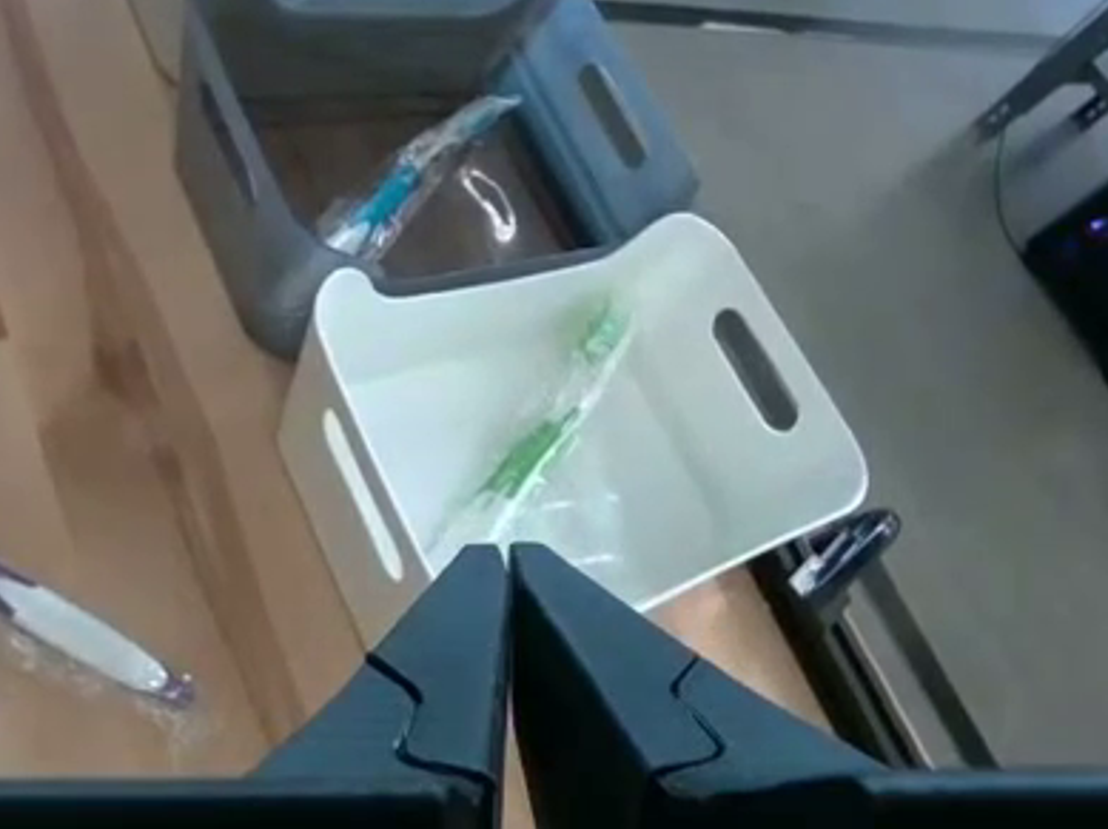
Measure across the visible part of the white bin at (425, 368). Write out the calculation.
Actual span ≈ 21.1 cm
Edge pixels: (290, 474), (821, 384)
Apparent span = √((821 - 290)² + (474 - 384)²) = 539 px
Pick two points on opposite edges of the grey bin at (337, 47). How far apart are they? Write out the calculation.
Actual span ≈ 20.6 cm
Edge pixels: (182, 183), (612, 40)
Apparent span = √((612 - 182)² + (183 - 40)²) = 453 px
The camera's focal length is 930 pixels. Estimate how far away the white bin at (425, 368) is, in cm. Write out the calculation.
Depth = focal length × actual span / apparent span = 930 × 21.1 / 539 = 36.4 cm
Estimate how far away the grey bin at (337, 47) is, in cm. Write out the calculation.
Depth = focal length × actual span / apparent span = 930 × 20.6 / 453 = 42.3 cm
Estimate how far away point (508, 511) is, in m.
0.366
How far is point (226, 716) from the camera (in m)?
0.298
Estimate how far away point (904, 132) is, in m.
2.427
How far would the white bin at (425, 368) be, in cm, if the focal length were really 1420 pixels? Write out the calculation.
Depth = focal length × actual span / apparent span = 1420 × 21.1 / 539 = 55.6 cm
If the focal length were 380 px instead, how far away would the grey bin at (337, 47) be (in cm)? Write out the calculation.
Depth = focal length × actual span / apparent span = 380 × 20.6 / 453 = 17.3 cm
